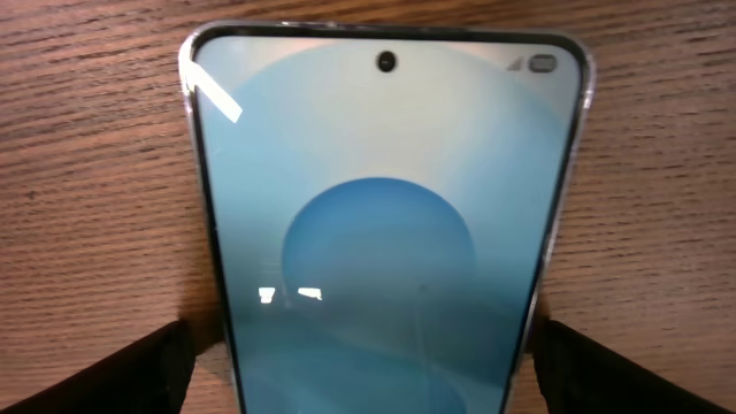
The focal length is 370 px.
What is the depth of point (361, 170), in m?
0.073
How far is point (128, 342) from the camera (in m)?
0.099
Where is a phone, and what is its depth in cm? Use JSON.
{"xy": [384, 133], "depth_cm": 7.1}
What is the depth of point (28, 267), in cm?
9.0
